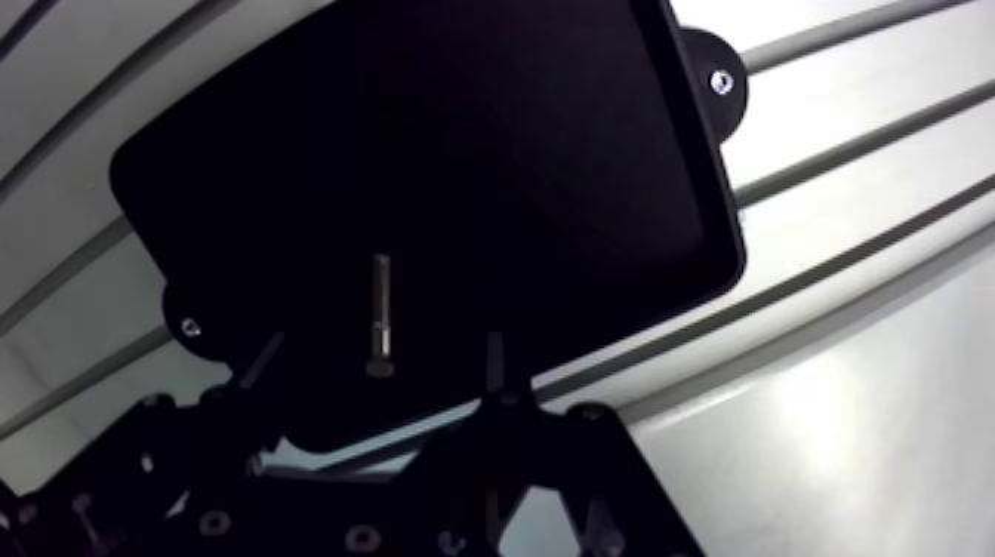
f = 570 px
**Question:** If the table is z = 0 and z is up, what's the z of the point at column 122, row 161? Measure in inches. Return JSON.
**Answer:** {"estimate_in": 0.6}

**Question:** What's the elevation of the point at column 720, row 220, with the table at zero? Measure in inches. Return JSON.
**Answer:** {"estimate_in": 0.6}

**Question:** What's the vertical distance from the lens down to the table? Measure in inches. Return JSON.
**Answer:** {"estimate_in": 7.6}

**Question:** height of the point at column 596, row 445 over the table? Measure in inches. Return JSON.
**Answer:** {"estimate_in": 4.3}

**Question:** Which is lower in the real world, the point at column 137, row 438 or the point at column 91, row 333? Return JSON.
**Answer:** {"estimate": "point at column 91, row 333"}

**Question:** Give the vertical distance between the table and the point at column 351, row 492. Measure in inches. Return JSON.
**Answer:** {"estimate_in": 5.0}

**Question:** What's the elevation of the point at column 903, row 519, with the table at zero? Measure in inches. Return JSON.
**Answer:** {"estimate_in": 0.6}

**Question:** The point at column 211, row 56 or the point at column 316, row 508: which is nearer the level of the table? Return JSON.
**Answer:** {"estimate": "point at column 211, row 56"}

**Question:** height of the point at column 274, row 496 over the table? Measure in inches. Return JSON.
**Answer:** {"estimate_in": 5.1}

